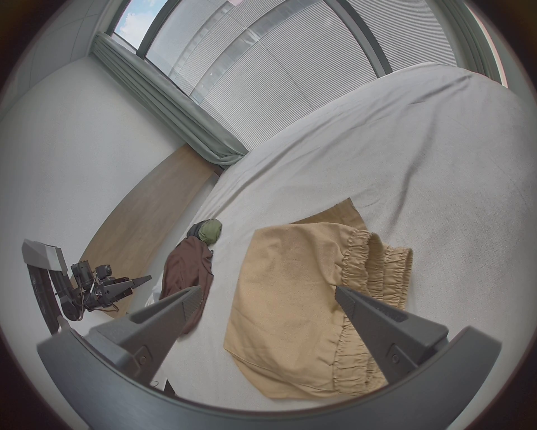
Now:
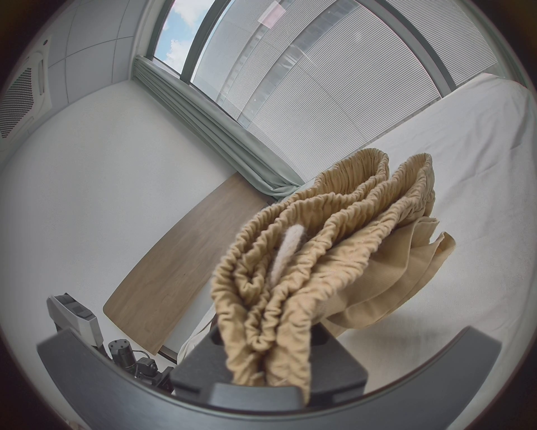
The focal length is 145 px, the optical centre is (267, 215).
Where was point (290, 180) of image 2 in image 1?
[235, 150]
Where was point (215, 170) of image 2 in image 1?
[165, 142]
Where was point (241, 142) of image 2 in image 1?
[190, 114]
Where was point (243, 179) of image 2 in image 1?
[192, 149]
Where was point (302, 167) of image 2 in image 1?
[247, 138]
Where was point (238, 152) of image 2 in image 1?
[188, 124]
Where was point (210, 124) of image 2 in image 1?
[162, 98]
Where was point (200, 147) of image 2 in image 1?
[151, 120]
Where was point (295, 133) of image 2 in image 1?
[241, 107]
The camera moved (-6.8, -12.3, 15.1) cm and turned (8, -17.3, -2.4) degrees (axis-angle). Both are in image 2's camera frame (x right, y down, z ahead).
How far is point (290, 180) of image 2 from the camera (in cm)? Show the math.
Match in image 1: (235, 150)
Lens distortion: small
Without the rotation = (235, 150) rotated by (-8, 17.3, 2.4) degrees = (282, 174)
Shift in x = 282 - 290 = -8 px, too small to triangulate
Depth by eye ≈ 120.3 cm
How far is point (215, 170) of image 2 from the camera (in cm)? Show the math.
Match in image 1: (165, 142)
Lens distortion: too large to triangulate
Depth by eye ≈ 120.3 cm
